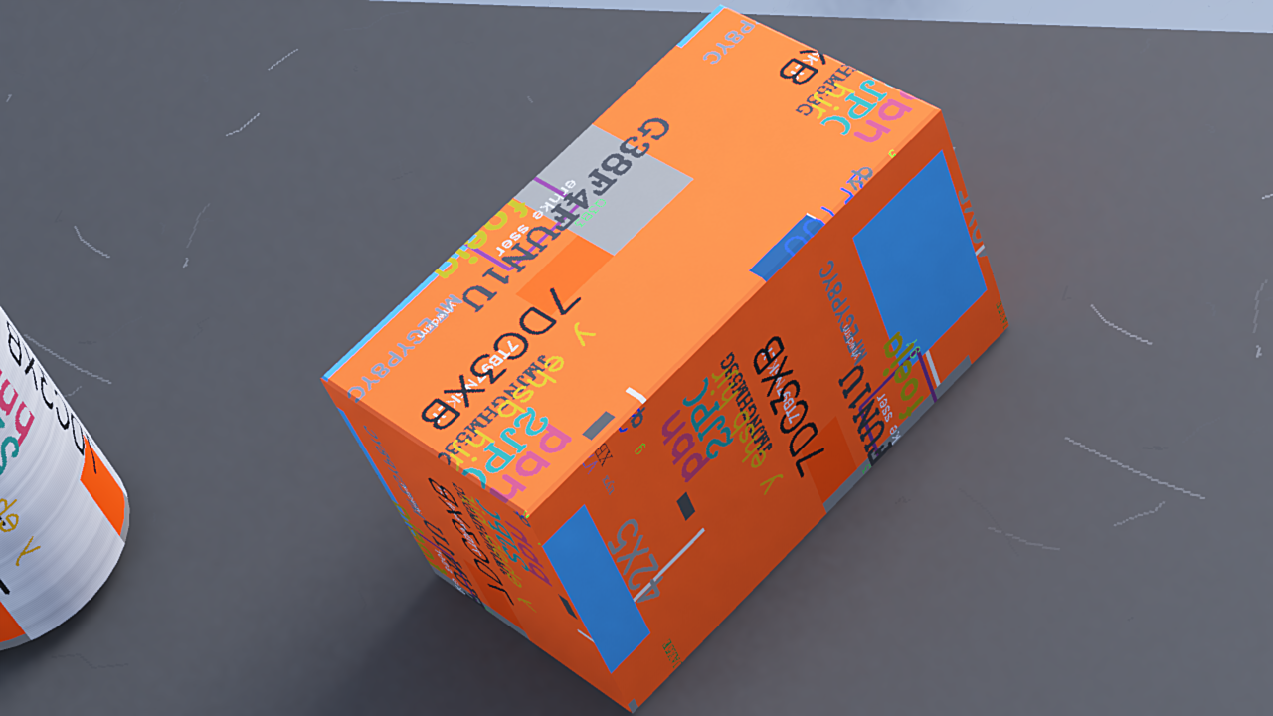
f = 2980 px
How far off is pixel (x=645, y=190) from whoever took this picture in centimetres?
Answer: Approximately 62.9 centimeters
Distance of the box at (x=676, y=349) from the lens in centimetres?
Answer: Approximately 59.8 centimeters
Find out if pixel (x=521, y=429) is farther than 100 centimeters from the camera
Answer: No
